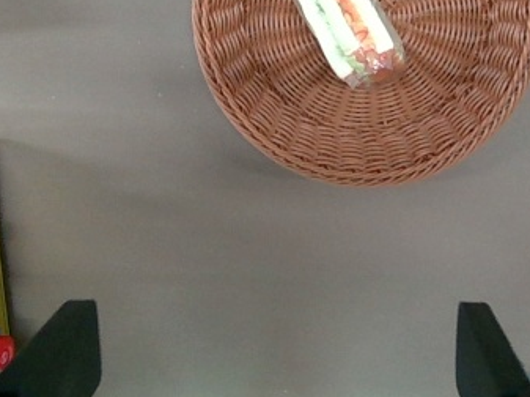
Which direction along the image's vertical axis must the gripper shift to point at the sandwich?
Up
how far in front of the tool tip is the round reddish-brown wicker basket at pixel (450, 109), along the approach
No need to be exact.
16 in
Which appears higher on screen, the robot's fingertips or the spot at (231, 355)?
The robot's fingertips
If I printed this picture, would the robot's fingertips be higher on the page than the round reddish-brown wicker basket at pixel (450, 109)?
No
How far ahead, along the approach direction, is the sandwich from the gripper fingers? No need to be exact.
12 in
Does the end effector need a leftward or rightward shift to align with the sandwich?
Right
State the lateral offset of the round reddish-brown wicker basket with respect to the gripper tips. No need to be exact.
Right 5 in
